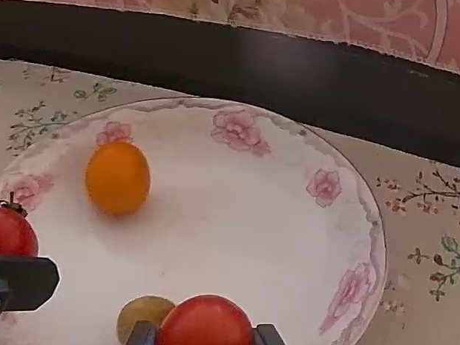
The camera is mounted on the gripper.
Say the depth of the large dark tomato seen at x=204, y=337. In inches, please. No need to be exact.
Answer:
Approximately 5 in.
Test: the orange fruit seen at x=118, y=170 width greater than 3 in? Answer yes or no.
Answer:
No
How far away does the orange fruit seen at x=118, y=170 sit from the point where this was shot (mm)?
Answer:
I'd say 258 mm.
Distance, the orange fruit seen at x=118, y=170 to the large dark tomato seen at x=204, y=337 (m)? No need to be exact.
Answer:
Around 0.14 m, point to point.
